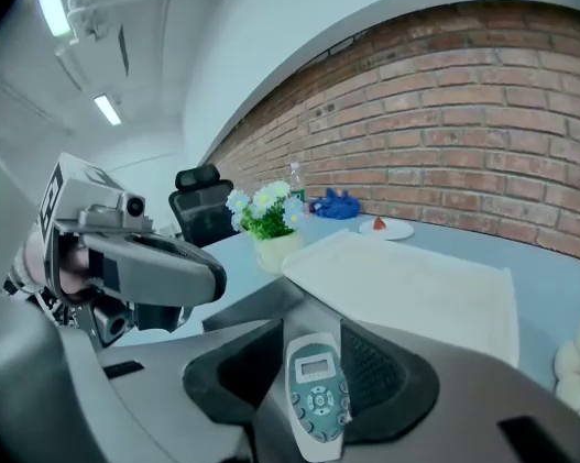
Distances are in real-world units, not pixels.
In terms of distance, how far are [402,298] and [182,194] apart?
148.0 cm

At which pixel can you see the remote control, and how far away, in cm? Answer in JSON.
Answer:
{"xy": [318, 394], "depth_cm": 10.1}

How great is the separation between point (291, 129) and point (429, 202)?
2.446ft

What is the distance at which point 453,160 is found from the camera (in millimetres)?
312

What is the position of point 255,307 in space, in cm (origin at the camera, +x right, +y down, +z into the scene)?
(-4.5, 9.6, 19.9)

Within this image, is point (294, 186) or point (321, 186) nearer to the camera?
point (294, 186)

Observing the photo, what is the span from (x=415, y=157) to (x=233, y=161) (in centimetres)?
161.0

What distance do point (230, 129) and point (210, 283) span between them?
1.604 meters

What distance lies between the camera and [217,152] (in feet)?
6.579

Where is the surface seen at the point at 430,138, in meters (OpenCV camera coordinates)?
(0.394, -0.279, 0.346)

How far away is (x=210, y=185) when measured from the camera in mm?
1287

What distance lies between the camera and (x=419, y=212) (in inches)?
17.32

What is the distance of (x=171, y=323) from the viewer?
4.59 inches

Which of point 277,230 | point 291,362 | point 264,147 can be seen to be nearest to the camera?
point 291,362

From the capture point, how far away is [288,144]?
870 millimetres

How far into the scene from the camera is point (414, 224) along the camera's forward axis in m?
0.435

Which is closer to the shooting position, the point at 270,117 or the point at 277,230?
the point at 277,230

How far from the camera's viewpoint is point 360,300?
0.451 ft
